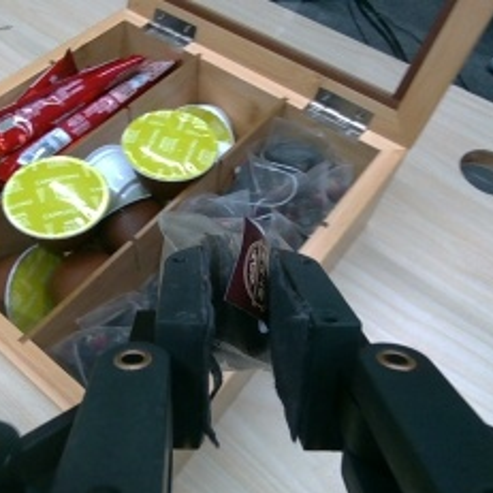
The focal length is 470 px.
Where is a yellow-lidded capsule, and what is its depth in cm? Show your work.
Pixel: (56, 197)
Edges: (8, 223), (103, 175)
Size in the image = sqrt((103 - 8)^2 + (223 - 175)^2) = 106 px
Physical size: about 5.4 cm
Depth = focal length * physical size / size in the image = 470 * 5.4 / 106 = 23.9 cm
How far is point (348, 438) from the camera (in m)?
0.075
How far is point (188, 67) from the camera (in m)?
0.315
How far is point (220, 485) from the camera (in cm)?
23.9
